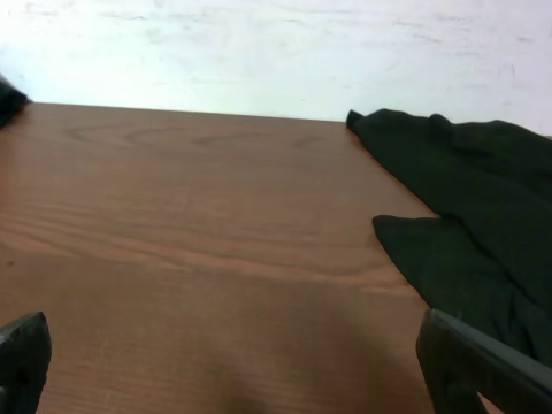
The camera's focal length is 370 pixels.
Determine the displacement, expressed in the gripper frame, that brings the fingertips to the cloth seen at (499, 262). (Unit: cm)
22.7 right, 10.3 down, 19.5 forward
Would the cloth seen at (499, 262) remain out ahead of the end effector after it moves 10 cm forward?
yes
